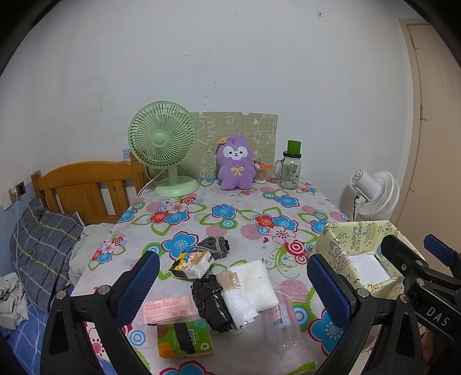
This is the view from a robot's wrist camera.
**Question:** Would a person carrying the green fan at <163, 147> over to the white folded cloth at <256, 281> have to move it toward the right or the left side of the photo?
**Answer:** right

**Question:** relative to the white floor fan at <374, 196>, is the white folded cloth at <256, 281> left or right in the picture?
**Answer:** left

**Question:** To bring the white floor fan at <374, 196> to the pink packet at <168, 309>, is the motion to the right or to the left in the image?
**Answer:** left

